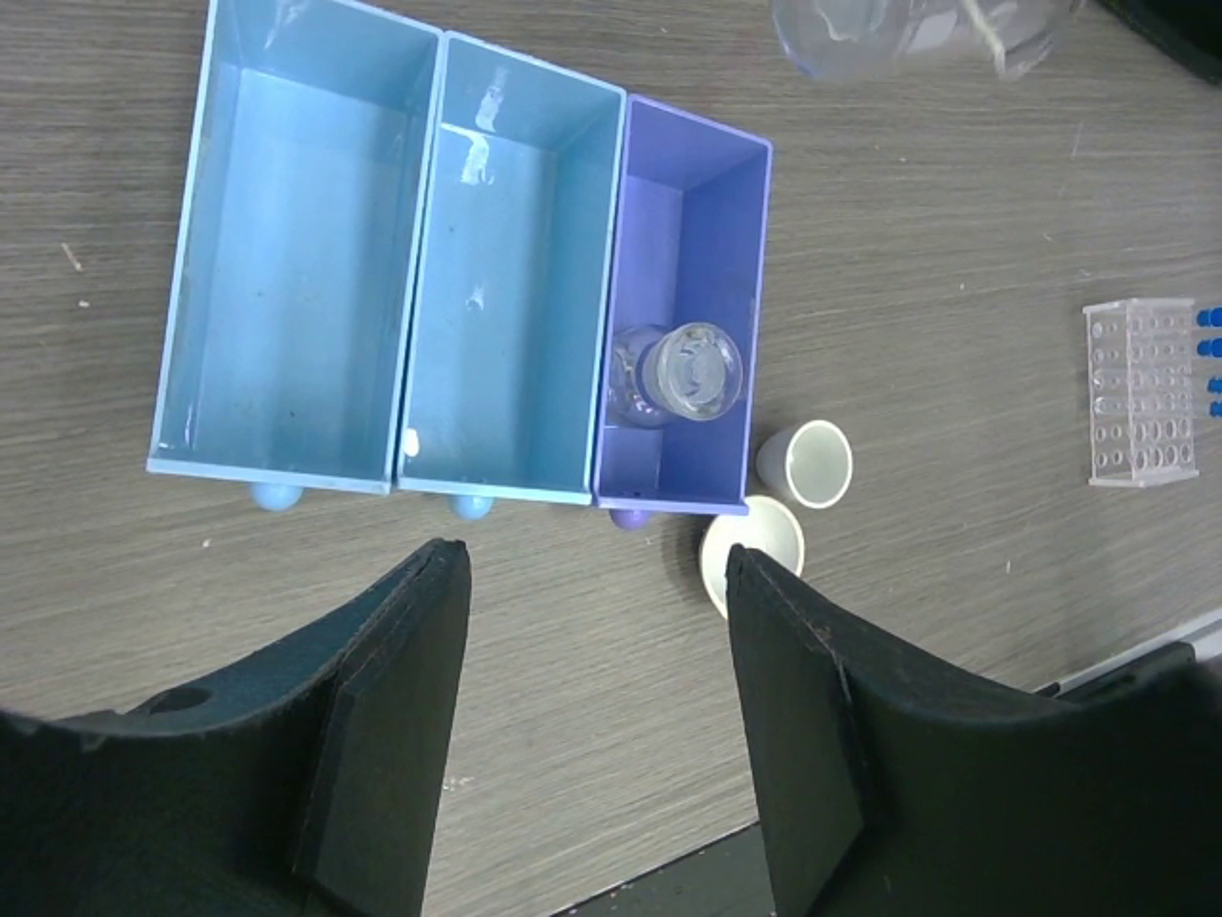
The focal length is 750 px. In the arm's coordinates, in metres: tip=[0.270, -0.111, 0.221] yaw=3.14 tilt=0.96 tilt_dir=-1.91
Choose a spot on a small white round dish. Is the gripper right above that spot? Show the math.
Small white round dish: at (770, 530)
Going straight down, the gripper lands at: (403, 508)
Error right in the image: about 0.190 m
Error up in the image: about -0.016 m
Image right, in the arm's axes = (cos(yaw), sin(yaw)) = (cos(3.14), sin(3.14)) = (-1.000, 0.002)
Image up, in the arm's axes = (-sin(yaw), cos(yaw)) = (-0.002, -1.000)
Move = error right * image right + error up * image up = 0.190 * (-1.000, 0.002) + (-0.016) * (-0.002, -1.000) = (-0.190, 0.016) m
Target = tip + move = (0.270, -0.111) + (-0.190, 0.016) = (0.080, -0.095) m
Distance to move = sqrt((-0.190)^2 + 0.016^2) = 0.191 m
Lined up (within 0.02 m)? 0.191 >= 0.02, so no
